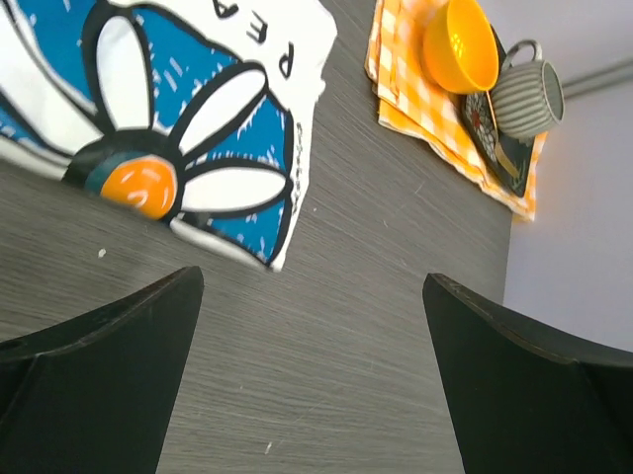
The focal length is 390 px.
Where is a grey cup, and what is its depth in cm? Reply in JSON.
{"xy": [526, 96], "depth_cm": 51.0}
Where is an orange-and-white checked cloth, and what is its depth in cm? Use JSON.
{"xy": [416, 109], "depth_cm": 42.9}
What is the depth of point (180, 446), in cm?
24.9
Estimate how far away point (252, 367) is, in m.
0.289
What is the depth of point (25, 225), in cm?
20.8
